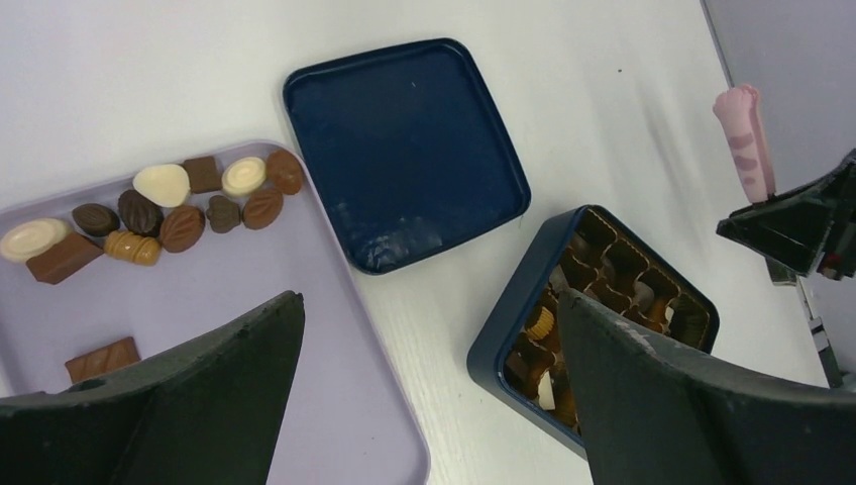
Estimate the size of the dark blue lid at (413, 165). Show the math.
Actual span ≈ 19.0 cm
Endpoints: (365, 52), (448, 247)
Span in the image = √((448 − 365)² + (247 − 52)²) = 212 px
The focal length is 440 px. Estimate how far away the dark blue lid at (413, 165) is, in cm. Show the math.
Depth = focal length × actual span ÷ span in the image = 440 × 19.0 ÷ 212 = 39.4 cm
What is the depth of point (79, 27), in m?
0.32
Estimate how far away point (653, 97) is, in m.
0.51
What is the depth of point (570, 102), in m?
0.47
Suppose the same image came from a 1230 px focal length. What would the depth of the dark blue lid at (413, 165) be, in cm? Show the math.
Depth = focal length × actual span ÷ span in the image = 1230 × 19.0 ÷ 212 = 110.2 cm
